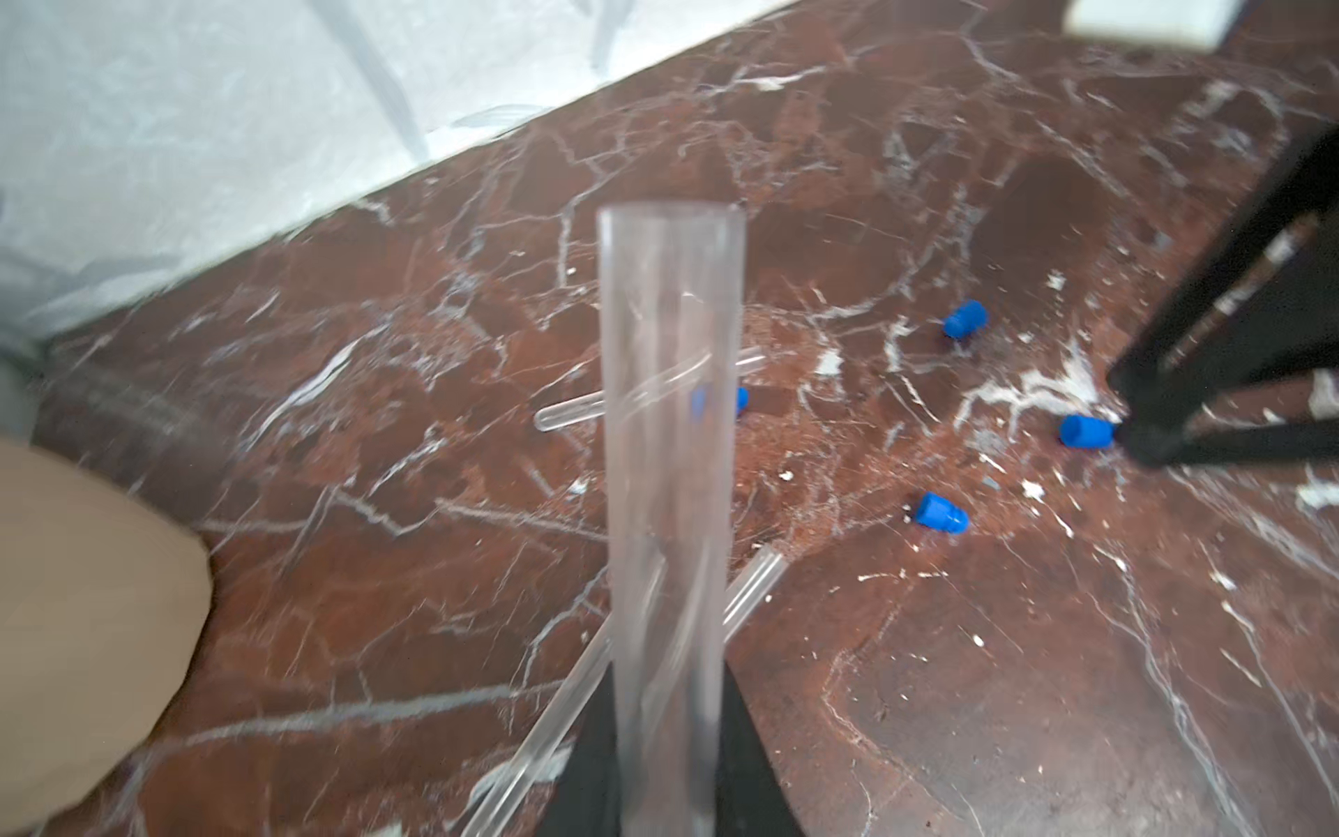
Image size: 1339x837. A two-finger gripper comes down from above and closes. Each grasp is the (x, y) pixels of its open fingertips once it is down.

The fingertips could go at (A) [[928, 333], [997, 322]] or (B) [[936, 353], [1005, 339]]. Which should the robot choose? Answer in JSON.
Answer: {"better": "A", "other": "slips"}

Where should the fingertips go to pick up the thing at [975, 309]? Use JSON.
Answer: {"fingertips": [[940, 308], [983, 348]]}

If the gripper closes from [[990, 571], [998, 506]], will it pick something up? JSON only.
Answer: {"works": false, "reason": "misses"}

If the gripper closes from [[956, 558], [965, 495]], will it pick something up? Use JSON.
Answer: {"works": false, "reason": "slips"}

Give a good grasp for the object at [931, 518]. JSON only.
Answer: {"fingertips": [[928, 552], [950, 488]]}

